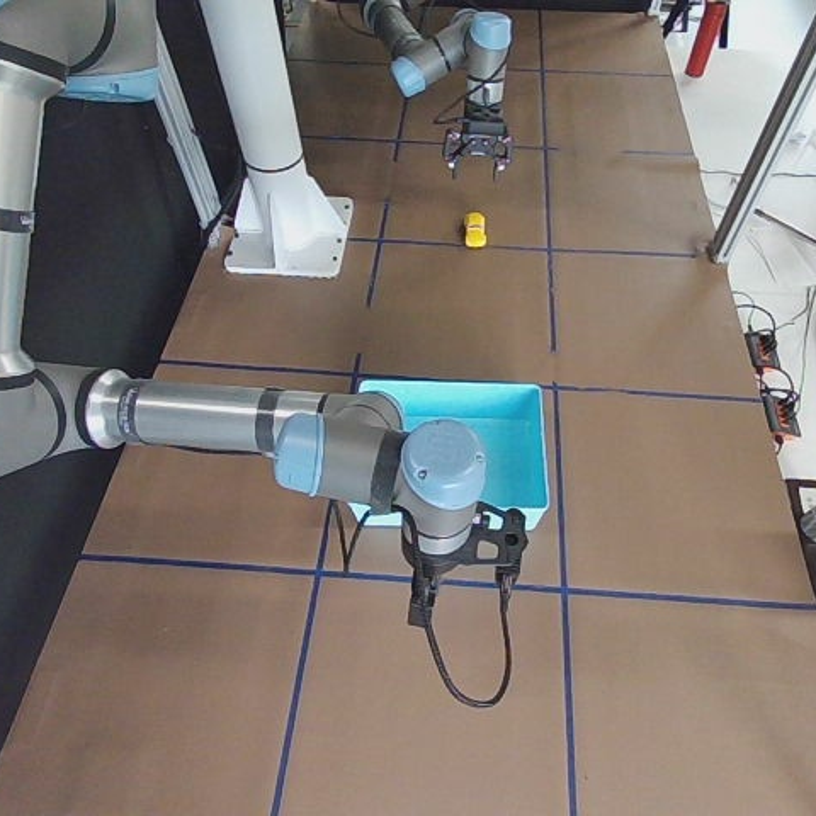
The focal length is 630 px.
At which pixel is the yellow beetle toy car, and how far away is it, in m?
(475, 221), 1.471 m
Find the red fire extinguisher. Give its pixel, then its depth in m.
(697, 63), 2.087 m
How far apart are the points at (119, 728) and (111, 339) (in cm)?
72.9
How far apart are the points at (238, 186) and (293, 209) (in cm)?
14.1
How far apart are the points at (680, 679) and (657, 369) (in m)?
0.586
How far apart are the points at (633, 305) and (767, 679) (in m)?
0.758
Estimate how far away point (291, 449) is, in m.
0.571
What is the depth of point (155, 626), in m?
0.977
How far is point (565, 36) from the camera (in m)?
2.057
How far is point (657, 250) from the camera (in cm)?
146.8
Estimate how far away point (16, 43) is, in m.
0.524
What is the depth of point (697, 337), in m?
1.311
